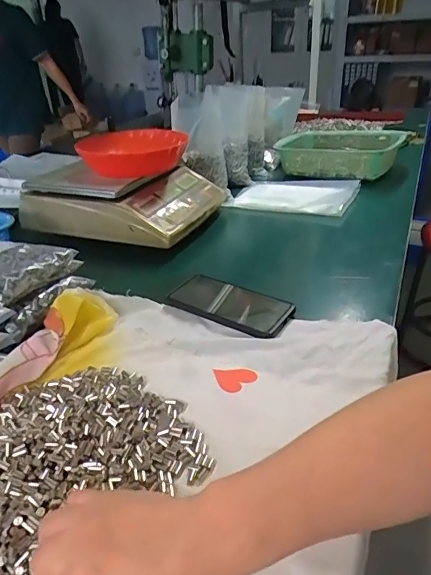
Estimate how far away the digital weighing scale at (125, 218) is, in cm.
89.2
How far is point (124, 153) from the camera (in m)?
0.839
